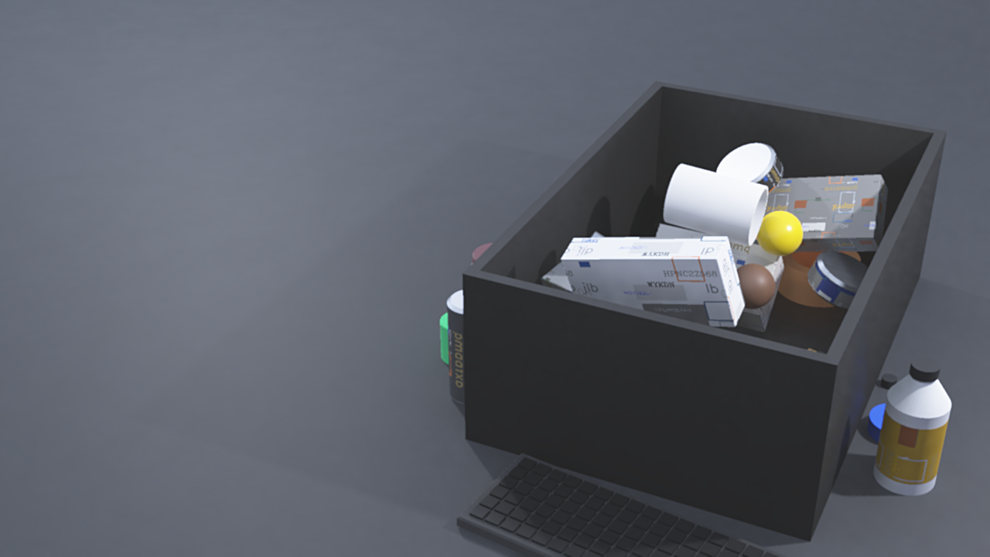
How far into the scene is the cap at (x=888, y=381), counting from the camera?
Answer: 1.59 m.
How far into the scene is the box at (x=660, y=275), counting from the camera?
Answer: 1.39 m.
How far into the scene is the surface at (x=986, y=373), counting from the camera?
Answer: 1.63 m.
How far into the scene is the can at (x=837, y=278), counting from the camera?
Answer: 1.65 m.
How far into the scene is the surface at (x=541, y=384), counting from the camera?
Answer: 1.43 m.
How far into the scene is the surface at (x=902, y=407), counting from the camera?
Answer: 1.39 m.
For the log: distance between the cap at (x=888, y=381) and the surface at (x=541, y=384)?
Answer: 0.46 m.
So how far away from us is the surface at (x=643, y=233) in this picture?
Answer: 1.93 m.
